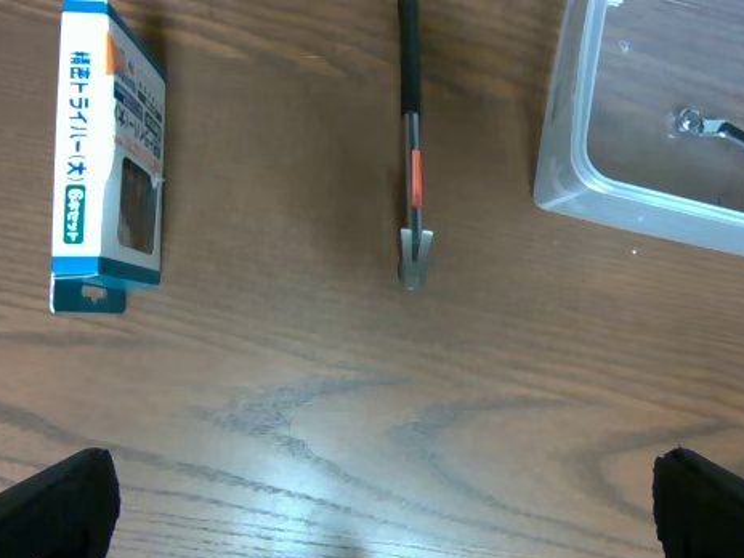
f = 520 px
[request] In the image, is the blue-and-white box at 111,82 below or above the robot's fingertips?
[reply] The blue-and-white box at 111,82 appears above the robot's fingertips in the image.
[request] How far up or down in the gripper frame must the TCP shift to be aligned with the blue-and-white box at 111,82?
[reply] It's 5.3 cm up.
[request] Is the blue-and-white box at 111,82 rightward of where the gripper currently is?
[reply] No.
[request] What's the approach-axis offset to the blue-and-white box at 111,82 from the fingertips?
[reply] Close to 19.1 cm.
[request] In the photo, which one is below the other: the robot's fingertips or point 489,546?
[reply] Point 489,546 appears below the robot's fingertips in the photo.
